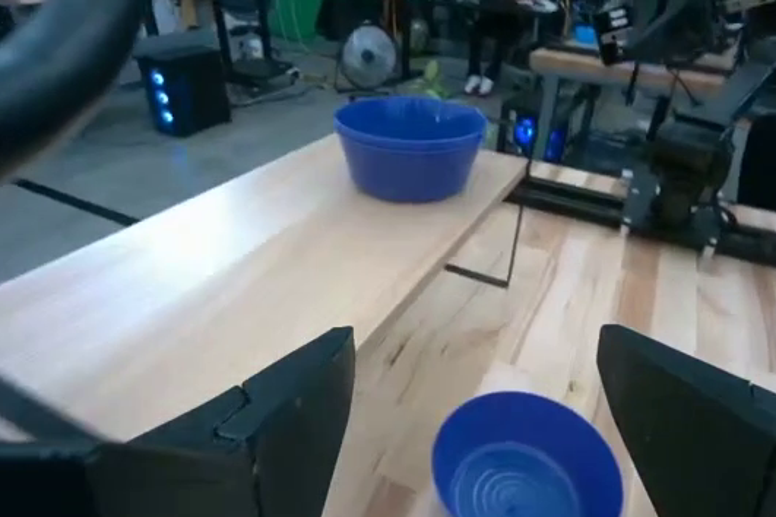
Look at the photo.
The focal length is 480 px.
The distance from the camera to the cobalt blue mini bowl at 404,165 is 13.6 inches.
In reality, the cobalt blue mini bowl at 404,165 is 4.0 inches wide.
